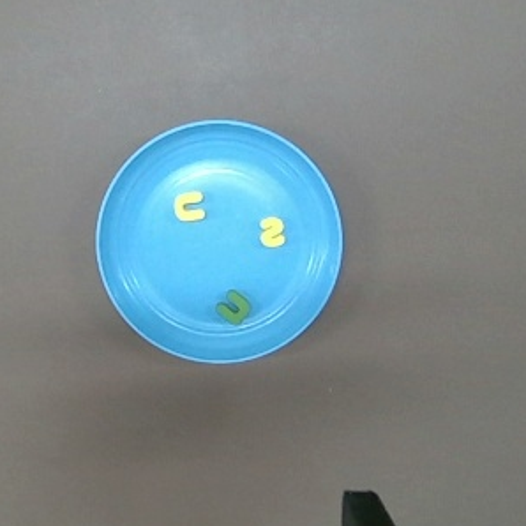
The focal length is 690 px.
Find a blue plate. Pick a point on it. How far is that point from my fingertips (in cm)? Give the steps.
Where the fingertips would meet: at (142, 506), depth ≈ 16.4 cm
Blue plate: at (221, 217), depth ≈ 56.7 cm
Ahead = object depth − fingertip depth = 56.7 − 16.4 = 40.3 cm
Right of the fingertips ≈ 4.0 cm
Down from the fingertips ≈ -8.7 cm
Straight-line distance = √(ahead² + right² + down²) = √(40.3² + 4.0² + (-8.7)²) = 41.4 cm
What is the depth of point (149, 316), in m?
0.570
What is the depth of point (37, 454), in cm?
60.8
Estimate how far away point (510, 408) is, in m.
0.583
